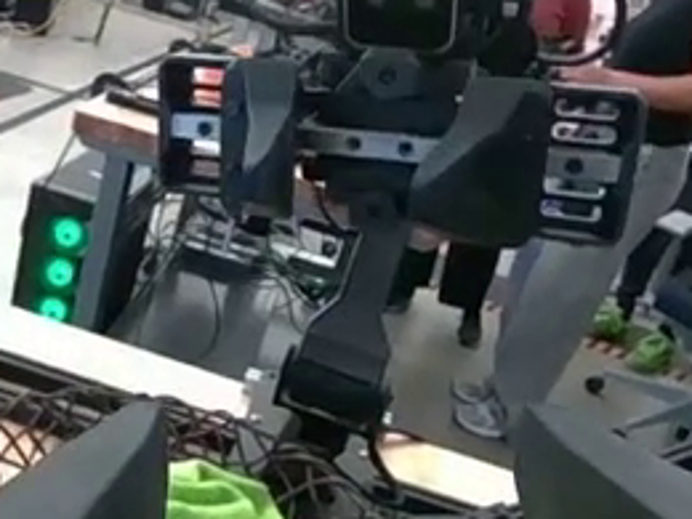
| straight-line distance the point at x=485, y=517 to the point at x=54, y=270 (m) | 1.780 |
| the point at x=602, y=472 z distance from camera (m) | 0.086 |
| est. distance the point at x=602, y=472 to the point at x=153, y=448 (m) | 0.047 |
| the point at x=485, y=517 depth (m) | 0.704 |
| depth excess of the point at x=661, y=379 over the point at x=640, y=507 (m) | 3.337 |
| the point at x=323, y=107 distance from viewpoint (m) | 0.360 |
